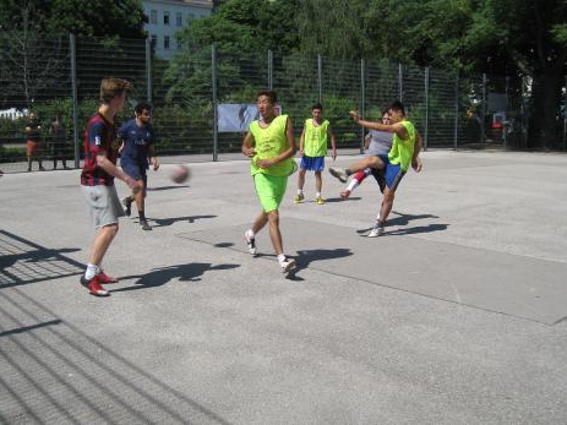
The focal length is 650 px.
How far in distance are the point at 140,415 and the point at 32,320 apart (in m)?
2.03

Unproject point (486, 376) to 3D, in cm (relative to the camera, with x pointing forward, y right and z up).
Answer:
(413, 130, -105)

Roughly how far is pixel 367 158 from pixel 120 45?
12.3m

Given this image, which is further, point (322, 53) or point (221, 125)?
point (322, 53)

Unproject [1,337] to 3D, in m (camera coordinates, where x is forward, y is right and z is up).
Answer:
(4.83, -2.08, -0.92)

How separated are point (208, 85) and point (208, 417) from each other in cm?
1897

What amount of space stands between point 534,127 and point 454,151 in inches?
204

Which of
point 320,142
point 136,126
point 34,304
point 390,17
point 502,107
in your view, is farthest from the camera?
point 390,17

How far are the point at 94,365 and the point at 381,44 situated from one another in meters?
35.6

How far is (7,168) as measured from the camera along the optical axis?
18315 mm

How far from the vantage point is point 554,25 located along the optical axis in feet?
84.3

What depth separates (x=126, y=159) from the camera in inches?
382

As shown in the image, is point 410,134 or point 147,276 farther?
point 410,134

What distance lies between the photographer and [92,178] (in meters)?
5.83

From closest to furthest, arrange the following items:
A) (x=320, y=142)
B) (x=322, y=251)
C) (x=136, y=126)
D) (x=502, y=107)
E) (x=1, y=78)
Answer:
(x=322, y=251) < (x=136, y=126) < (x=320, y=142) < (x=1, y=78) < (x=502, y=107)

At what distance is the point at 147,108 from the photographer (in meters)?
9.89

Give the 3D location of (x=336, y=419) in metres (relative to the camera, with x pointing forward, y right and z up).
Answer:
(3.57, 0.29, -1.14)

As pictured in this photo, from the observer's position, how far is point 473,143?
31602 mm

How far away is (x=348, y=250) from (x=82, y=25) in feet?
125

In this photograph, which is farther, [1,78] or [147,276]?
[1,78]

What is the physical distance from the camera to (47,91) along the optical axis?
1834 centimetres

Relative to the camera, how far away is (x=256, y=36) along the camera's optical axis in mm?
67248

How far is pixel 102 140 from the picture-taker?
5.70 meters
